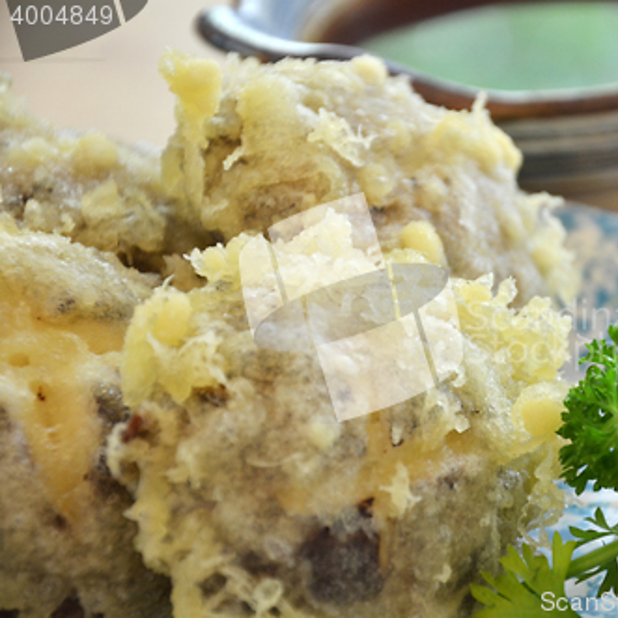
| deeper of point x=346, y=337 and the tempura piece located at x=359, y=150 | The tempura piece located at x=359, y=150. |
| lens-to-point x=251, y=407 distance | 0.138 meters. |
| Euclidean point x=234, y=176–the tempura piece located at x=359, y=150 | 0.017 meters. |
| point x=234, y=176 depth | 0.164 meters. |
